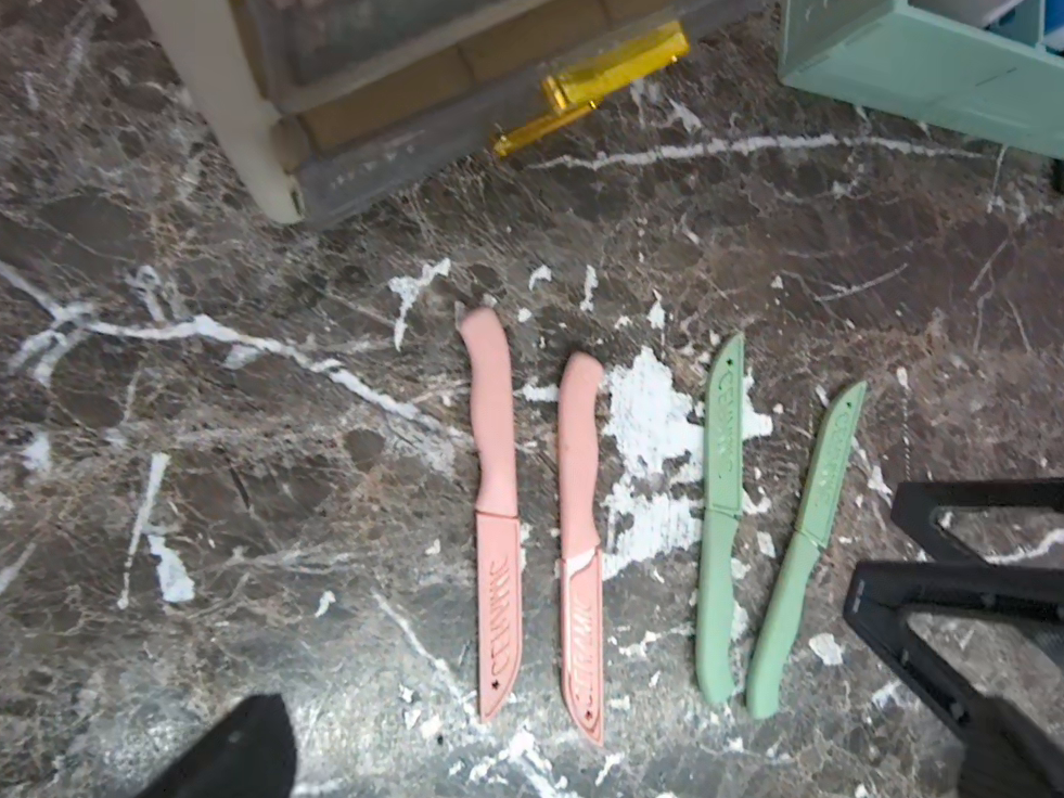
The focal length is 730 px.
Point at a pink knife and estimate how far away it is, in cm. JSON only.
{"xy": [499, 554], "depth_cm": 32.3}
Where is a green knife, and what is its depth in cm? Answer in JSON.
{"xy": [838, 427], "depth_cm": 39.1}
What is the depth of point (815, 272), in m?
0.393
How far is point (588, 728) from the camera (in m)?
0.339
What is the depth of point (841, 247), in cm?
40.0
